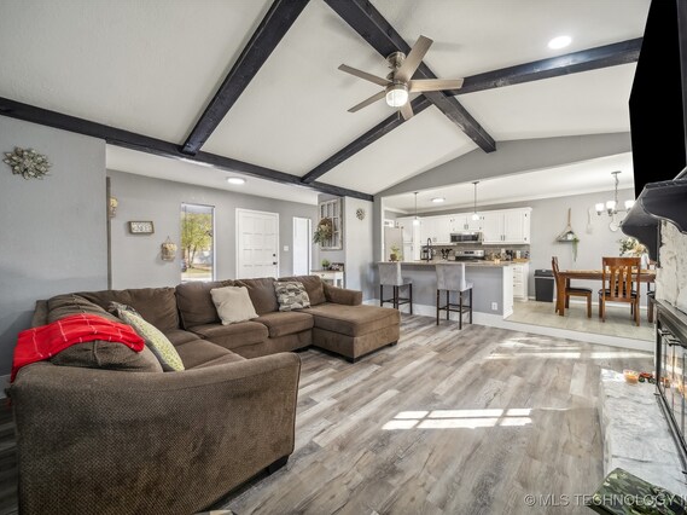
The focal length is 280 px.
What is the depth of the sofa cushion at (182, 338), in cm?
250.2
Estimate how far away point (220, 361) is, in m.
1.985
